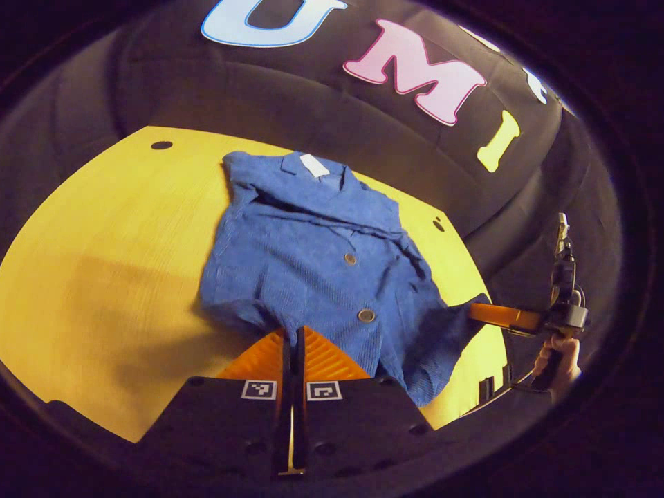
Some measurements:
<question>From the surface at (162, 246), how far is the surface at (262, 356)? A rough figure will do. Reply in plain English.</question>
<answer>Somewhere around 20cm.</answer>
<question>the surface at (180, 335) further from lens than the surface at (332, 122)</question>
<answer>no</answer>
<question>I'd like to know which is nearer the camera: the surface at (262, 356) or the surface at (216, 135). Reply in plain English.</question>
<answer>It's the surface at (262, 356).</answer>
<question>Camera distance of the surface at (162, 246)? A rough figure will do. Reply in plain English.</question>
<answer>Looks like 20cm.</answer>
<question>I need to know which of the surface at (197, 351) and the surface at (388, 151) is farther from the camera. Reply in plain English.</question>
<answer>The surface at (388, 151) is the farther one.</answer>
